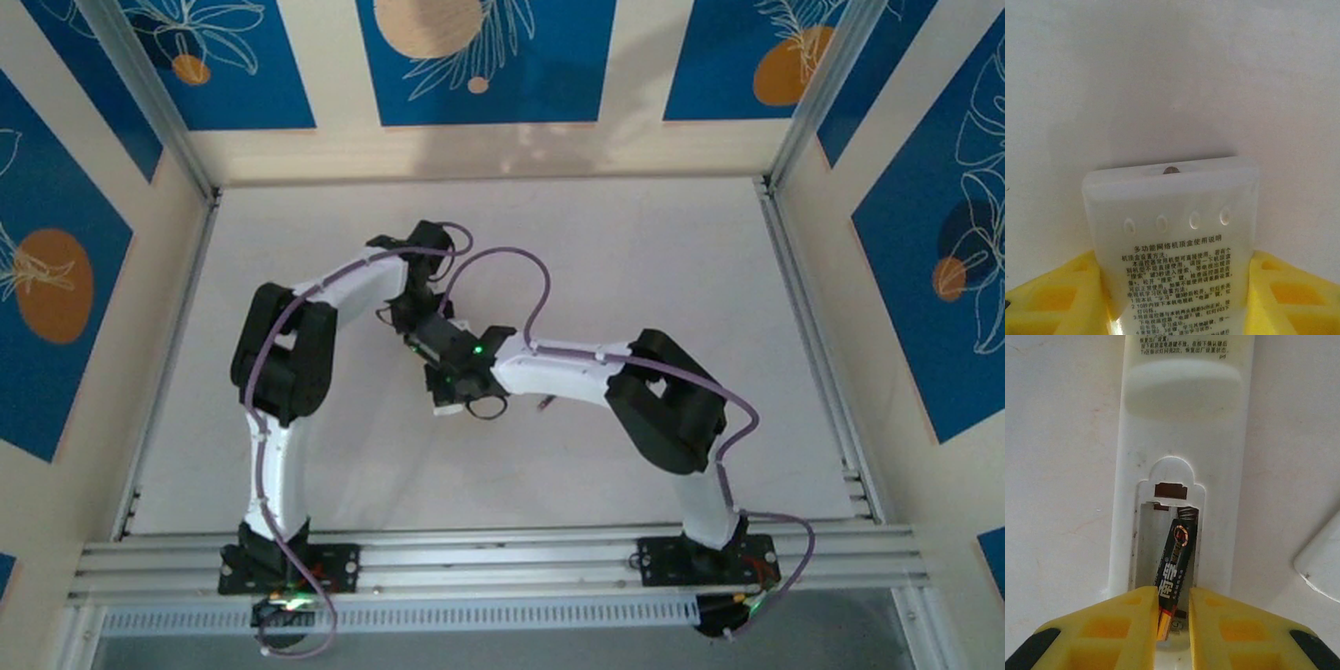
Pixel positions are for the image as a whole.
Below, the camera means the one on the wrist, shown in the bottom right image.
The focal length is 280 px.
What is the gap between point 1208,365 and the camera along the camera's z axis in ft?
0.316

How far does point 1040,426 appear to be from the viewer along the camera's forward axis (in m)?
0.129

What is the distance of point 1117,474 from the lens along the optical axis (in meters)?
0.107

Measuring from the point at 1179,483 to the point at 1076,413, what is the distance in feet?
0.209

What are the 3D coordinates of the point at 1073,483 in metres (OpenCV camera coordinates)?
(-0.046, -0.009, 0.127)

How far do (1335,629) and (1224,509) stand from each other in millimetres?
67

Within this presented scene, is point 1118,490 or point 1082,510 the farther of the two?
point 1082,510

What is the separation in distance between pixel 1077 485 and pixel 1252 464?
0.078m

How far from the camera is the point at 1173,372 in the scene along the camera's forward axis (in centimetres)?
10.0

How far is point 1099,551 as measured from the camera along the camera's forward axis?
0.127 metres

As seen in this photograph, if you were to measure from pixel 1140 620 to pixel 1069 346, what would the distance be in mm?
121

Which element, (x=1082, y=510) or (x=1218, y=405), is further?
(x=1082, y=510)

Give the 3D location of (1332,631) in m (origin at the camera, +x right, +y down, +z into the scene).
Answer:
(0.064, 0.051, 0.108)

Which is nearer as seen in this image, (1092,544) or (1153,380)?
(1153,380)

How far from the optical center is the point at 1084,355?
123 mm

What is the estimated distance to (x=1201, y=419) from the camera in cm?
9.8

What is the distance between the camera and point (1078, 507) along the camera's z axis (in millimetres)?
128
